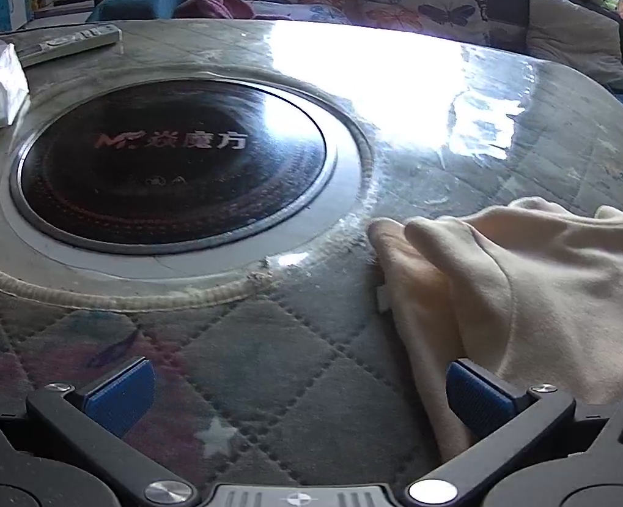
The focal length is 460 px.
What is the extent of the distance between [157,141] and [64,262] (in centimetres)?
12.8

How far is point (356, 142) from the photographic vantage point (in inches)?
12.95

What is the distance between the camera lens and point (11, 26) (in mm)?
2327

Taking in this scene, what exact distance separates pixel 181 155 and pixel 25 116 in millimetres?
165

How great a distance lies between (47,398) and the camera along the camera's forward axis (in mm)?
85

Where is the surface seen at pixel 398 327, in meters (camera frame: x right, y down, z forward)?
(0.037, 0.032, 0.191)

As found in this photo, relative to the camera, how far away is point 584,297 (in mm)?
202

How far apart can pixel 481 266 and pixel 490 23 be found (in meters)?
2.035

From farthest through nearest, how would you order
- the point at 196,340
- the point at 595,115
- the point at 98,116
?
1. the point at 595,115
2. the point at 98,116
3. the point at 196,340

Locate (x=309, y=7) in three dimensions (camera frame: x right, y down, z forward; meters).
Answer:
(-0.003, -0.916, 1.514)

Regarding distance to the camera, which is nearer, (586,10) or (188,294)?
(188,294)

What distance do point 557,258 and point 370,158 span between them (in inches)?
5.74

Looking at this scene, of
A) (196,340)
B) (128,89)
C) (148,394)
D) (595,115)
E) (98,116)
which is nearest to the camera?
(148,394)

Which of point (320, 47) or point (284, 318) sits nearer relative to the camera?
point (284, 318)

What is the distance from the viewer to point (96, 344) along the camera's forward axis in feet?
0.574

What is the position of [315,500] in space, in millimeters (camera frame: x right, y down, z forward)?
(1, 37, 60)

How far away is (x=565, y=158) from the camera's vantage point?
1.183 feet

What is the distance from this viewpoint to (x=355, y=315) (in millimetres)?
205

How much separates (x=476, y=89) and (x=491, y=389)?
1.384 feet

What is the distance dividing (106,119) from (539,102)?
1.489 ft

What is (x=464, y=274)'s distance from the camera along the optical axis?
18.6cm

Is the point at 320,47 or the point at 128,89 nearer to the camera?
the point at 128,89

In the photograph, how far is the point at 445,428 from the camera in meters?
0.156
